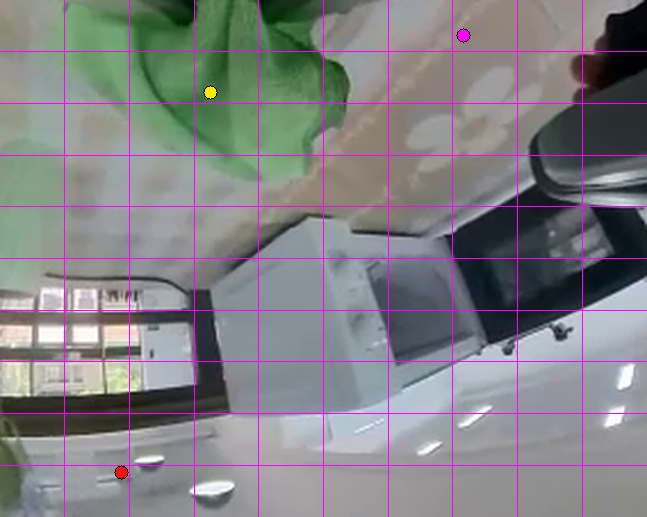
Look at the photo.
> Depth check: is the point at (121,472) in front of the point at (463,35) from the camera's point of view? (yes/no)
no
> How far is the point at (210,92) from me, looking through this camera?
Approximately 0.097m.
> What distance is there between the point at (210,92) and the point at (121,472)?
Best guess: 6.238m.
